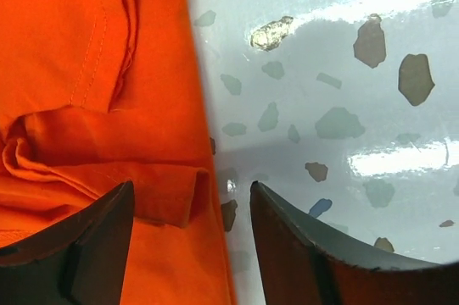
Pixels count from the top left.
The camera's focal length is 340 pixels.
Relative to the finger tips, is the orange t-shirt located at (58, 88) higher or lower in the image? higher
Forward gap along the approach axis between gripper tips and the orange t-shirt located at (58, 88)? about 5.0 centimetres
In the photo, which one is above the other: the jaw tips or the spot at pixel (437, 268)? the jaw tips
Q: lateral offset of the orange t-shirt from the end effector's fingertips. left by 6.8 centimetres
